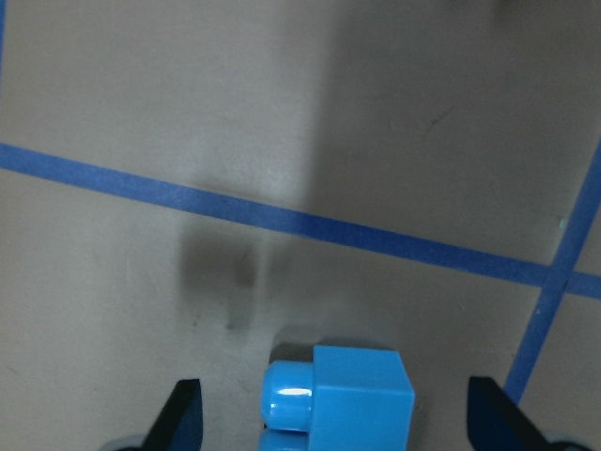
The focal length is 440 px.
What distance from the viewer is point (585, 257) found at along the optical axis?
184 millimetres

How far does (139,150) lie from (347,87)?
85 mm

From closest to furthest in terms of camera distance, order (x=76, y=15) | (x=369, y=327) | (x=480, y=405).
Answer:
(x=480, y=405), (x=76, y=15), (x=369, y=327)

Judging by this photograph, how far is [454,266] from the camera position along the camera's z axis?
0.603 feet

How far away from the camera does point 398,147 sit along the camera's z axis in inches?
6.78

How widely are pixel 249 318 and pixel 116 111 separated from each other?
10.0 cm

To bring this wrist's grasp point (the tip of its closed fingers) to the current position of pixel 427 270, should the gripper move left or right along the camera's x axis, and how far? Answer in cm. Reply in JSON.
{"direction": "right", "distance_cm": 4.0}

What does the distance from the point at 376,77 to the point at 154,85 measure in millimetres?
85

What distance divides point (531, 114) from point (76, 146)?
179mm

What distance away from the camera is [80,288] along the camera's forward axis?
186 mm

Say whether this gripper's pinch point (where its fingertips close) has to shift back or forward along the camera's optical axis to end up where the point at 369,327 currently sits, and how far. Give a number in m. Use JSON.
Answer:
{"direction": "forward", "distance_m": 0.031}

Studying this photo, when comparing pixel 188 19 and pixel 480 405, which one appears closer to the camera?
pixel 480 405

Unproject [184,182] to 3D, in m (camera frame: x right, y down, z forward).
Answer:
(-0.048, -0.018, 0.175)

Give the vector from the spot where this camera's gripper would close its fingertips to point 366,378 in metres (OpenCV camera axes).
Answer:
(0.012, 0.001, 0.009)

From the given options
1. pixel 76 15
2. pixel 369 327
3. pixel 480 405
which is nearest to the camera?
pixel 480 405

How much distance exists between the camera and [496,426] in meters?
0.12

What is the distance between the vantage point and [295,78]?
16.6 centimetres

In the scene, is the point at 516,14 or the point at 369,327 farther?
the point at 369,327

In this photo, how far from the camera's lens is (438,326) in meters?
0.19

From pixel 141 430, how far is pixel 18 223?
10.8 centimetres

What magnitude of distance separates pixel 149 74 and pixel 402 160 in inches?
4.06

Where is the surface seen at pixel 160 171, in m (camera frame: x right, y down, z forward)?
(-0.057, -0.022, 0.174)

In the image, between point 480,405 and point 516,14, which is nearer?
point 480,405

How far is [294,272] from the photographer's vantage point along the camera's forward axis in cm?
18.5

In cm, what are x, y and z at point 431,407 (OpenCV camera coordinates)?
(5.9, 8.3, 20.1)

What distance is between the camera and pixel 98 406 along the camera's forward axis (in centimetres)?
20.0

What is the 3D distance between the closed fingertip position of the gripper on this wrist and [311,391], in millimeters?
13
